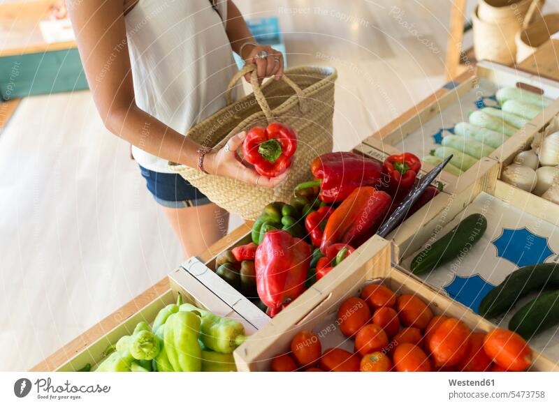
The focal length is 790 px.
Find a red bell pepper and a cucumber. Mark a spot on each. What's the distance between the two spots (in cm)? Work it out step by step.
Red bell pepper: pixel (342, 175), depth ≈ 165.7 cm
Cucumber: pixel (451, 244), depth ≈ 156.0 cm
Offset in the image plane ≈ 24.9 cm
Depth offset = 165.7 − 156.0 = 9.7 cm
Distance = √(offset in the image plane² + depth offset²) = √(24.9² + 9.7²) = 26.7 cm
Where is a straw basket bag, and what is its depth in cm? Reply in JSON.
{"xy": [263, 110], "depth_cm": 166.7}
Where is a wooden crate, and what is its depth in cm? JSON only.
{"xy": [149, 315], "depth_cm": 159.6}
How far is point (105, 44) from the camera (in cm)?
146.1
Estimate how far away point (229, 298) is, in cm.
152.8
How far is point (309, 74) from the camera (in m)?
1.891
